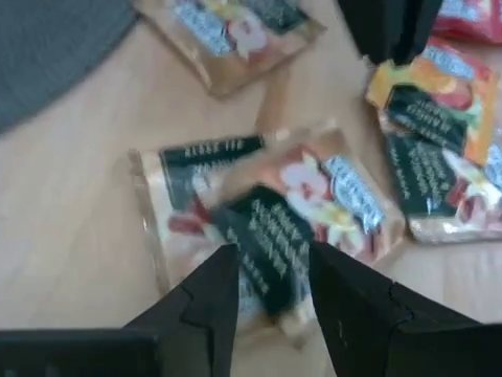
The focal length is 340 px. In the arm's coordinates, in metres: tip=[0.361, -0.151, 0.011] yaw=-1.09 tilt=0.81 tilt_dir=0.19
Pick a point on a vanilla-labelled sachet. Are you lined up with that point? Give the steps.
Vanilla-labelled sachet: at (264, 214)
Spot straight below the gripper: (266, 254)
Error right in the image ~ 0.001 m
Error up in the image ~ 0.014 m
Image right, in the arm's axes = (cos(yaw), sin(yaw)) = (cos(-1.09), sin(-1.09)) = (0.462, -0.887)
Image up, in the arm's axes = (-sin(yaw), cos(yaw)) = (0.887, 0.462)
Move = error right * image right + error up * image up = 0.001 * (0.462, -0.887) + 0.014 * (0.887, 0.462) = (0.013, 0.006) m
Target = tip + move = (0.361, -0.151) + (0.013, 0.006) = (0.374, -0.145) m
Distance to move = sqrt(0.013**2 + 0.006**2) = 0.014 m
Lined up (within 0.02 m)? 0.014 < 0.02, so yes
